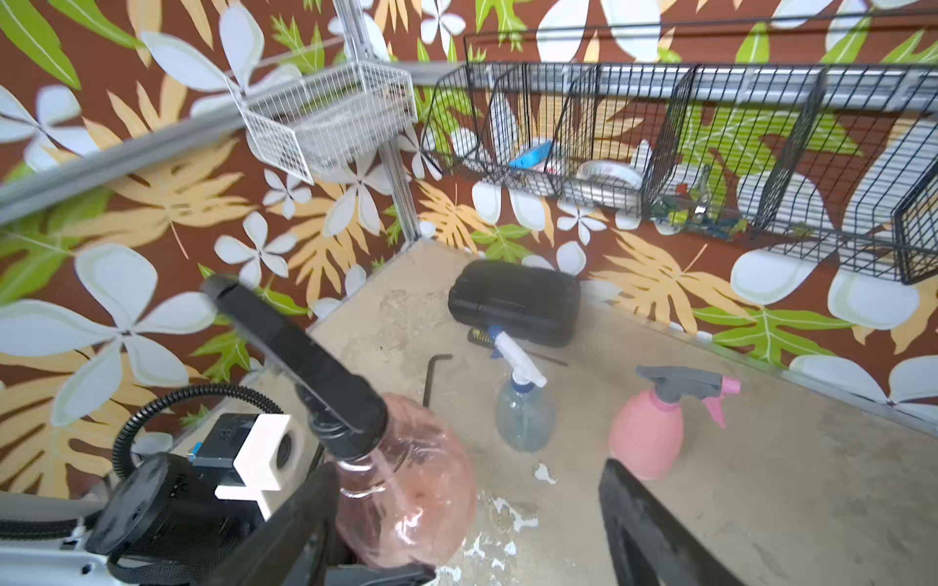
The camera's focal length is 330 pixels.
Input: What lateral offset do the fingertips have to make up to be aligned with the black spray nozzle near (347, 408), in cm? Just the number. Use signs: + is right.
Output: -4.9
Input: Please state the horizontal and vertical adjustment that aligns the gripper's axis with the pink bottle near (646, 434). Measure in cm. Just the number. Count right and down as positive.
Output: (21.5, 23.3)
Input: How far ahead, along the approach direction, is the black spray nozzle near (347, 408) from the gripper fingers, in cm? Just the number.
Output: 3.6
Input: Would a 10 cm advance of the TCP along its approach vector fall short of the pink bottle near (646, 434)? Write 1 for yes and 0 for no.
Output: 1
